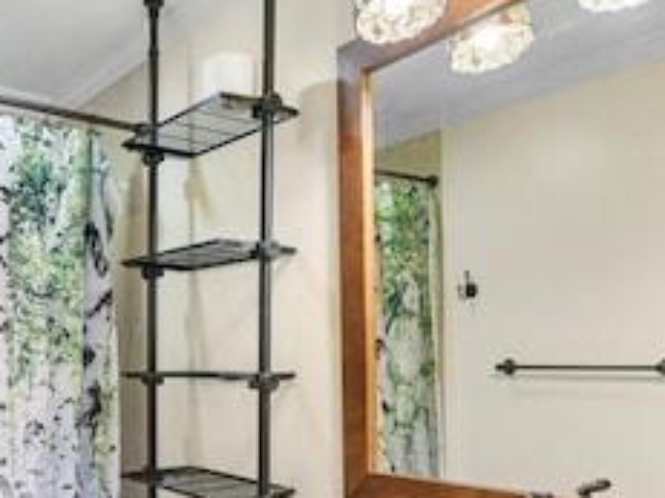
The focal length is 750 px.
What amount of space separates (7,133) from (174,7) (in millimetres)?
612

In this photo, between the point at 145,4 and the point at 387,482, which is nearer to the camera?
the point at 387,482

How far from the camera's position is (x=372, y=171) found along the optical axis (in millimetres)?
1682

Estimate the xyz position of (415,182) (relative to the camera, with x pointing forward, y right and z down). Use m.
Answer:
(1.63, 0.16, -0.12)

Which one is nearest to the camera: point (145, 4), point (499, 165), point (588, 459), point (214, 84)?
point (588, 459)

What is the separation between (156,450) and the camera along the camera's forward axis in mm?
2193

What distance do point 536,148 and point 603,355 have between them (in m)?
0.39

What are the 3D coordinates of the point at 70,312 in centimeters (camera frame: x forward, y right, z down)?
(213, -78, 19)

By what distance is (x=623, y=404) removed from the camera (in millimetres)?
1292

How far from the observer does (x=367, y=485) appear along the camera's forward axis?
5.14 feet

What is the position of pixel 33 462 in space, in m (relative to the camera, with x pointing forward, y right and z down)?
(1.99, -0.87, 0.61)

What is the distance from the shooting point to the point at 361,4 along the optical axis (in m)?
1.58

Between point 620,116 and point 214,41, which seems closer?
point 620,116

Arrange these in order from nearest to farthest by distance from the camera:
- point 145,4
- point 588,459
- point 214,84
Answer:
point 588,459 → point 214,84 → point 145,4

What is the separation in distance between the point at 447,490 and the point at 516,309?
367 millimetres

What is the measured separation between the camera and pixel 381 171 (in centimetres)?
167

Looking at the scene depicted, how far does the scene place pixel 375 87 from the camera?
171 cm

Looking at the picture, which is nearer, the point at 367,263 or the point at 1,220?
the point at 367,263

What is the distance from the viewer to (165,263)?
81.6 inches

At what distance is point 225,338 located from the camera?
199 cm

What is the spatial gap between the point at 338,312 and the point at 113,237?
980 millimetres

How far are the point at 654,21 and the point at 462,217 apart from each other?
1.44 ft

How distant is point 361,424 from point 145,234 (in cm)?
113
